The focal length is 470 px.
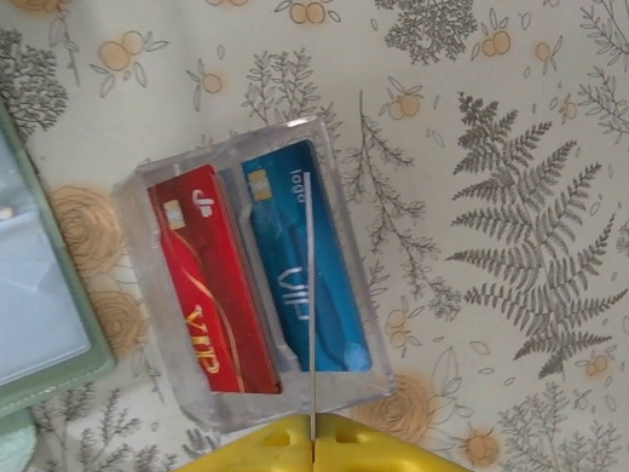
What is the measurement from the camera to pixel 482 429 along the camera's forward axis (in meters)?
0.247

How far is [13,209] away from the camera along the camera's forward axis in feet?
0.627

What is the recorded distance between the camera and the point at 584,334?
10.21 inches

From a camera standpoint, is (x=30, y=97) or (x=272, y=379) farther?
(x=30, y=97)

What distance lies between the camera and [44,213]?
0.647 feet

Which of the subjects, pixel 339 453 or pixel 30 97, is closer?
pixel 339 453

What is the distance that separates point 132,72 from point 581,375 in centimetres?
27.7

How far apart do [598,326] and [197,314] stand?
0.218 m

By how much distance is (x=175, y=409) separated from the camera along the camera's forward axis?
21.3cm

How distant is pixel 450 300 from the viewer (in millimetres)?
241

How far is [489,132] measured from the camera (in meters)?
0.243

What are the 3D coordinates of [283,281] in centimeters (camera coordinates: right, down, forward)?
(-1.1, 1.7, 17.4)

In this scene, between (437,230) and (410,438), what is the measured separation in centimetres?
10.7

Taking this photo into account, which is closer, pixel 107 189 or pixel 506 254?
pixel 107 189

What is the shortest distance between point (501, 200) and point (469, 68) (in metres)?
0.068

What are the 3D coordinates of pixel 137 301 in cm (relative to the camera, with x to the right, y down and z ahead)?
(-7.9, 3.0, 20.8)

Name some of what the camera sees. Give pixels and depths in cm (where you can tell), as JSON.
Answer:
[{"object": "blue card", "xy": [334, 276], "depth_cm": 16.7}, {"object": "clear box", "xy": [278, 409]}, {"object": "red card", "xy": [212, 288], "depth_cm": 17.8}]

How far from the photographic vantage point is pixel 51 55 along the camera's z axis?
19.9 cm
